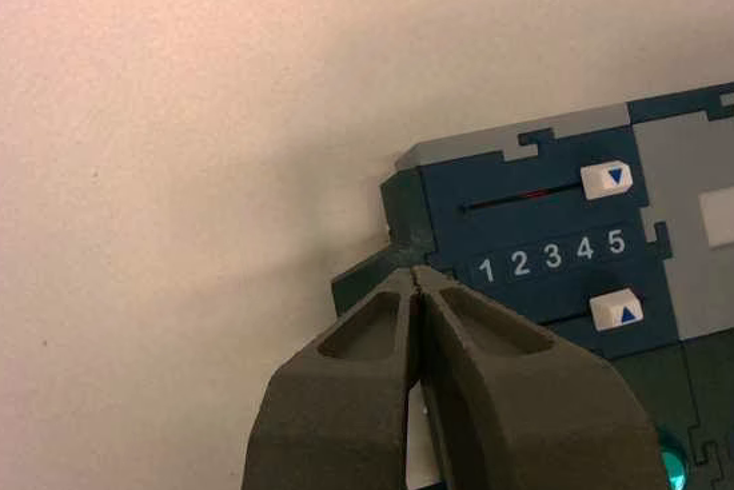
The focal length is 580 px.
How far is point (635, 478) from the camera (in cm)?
6.9
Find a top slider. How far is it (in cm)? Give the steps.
Position in the image: (610, 179)
Opposite edges: (582, 184), (631, 174)
Size in the image = √((631 − 582)² + (184 − 174)²) = 50 px
True size ≈ 2.0 cm
Depth = focal length × true size ÷ size in the image = 580 × 2.0 ÷ 50 = 23.2 cm
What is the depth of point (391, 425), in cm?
7.2
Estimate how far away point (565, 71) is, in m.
0.35
